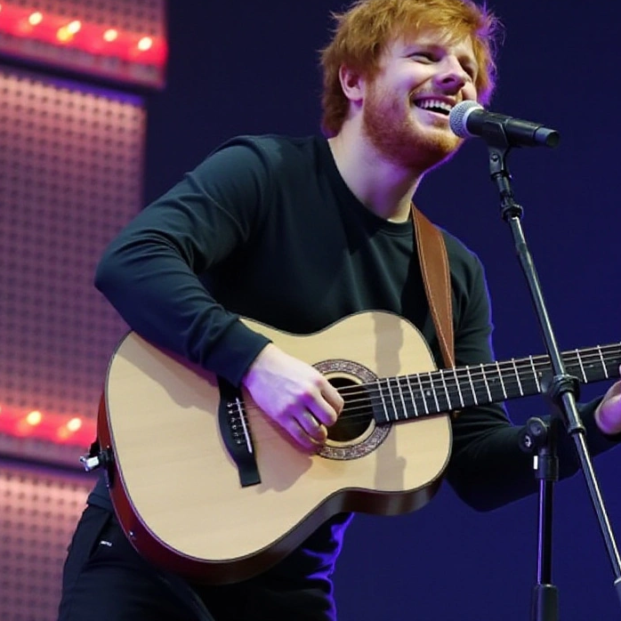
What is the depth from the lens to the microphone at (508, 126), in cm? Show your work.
Edge pixels: (450, 110), (555, 145)
Actual size parallel to the image plane: about 19.9 cm
Size in pixels = sqrt((555 - 450)^2 + (145 - 110)^2) = 111 px
Focal length: about 3380 px
Depth = focal length * actual size / size in pixels = 3380 * 19.9 / 111 = 606.0 cm
